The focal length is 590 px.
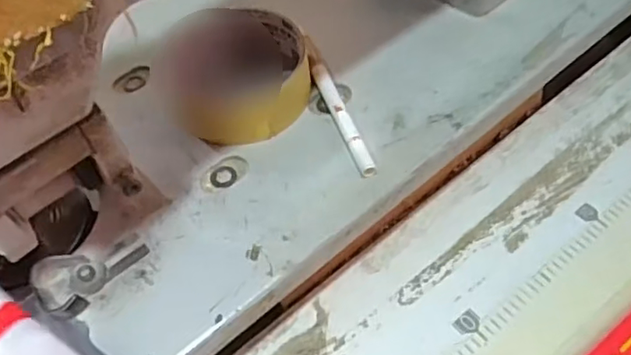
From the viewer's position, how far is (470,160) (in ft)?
1.236

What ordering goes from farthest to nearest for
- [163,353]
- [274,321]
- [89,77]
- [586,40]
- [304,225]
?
1. [586,40]
2. [274,321]
3. [304,225]
4. [163,353]
5. [89,77]

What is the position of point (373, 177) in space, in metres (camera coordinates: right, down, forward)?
(0.030, 0.000, 0.307)

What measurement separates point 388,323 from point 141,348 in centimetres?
12.8

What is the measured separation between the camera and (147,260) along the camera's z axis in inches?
11.54

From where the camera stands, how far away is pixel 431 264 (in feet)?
1.102

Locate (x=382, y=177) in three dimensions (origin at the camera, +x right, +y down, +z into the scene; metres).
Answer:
(0.034, 0.000, 0.307)

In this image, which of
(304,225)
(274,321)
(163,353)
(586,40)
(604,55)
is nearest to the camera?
(163,353)

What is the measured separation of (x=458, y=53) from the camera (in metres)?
0.351

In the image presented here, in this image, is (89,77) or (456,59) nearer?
(89,77)

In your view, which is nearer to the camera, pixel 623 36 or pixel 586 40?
pixel 586 40

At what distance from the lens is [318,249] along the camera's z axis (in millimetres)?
291

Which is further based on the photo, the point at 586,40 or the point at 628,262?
the point at 586,40

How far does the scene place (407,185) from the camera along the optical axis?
0.309m

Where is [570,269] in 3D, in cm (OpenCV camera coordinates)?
(14.0, 5.1, 32.5)

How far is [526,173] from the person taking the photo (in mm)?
365

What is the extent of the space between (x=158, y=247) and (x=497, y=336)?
17.9cm

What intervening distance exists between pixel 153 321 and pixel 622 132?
0.303m

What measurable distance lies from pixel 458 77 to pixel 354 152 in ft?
0.268

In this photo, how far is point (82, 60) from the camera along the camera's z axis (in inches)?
8.41

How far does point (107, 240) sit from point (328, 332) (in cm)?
12.5

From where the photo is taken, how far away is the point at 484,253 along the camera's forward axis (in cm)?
33.8

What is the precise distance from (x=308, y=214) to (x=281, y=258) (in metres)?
0.027
